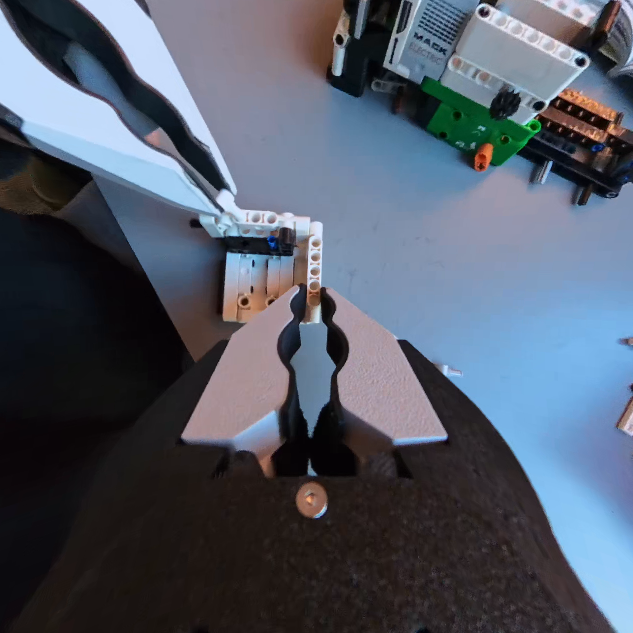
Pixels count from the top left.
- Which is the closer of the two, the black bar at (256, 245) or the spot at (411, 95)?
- The black bar at (256, 245), I think.
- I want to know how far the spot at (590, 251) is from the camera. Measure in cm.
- I'd say 18.1 centimeters.
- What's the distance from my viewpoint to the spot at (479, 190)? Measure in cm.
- The spot at (479, 190) sits about 18.0 centimeters away.
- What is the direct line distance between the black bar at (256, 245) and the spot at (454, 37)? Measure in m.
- About 0.142 meters.
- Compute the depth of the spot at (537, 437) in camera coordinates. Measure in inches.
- 6.6 inches from the camera.
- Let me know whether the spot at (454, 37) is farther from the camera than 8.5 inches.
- nope
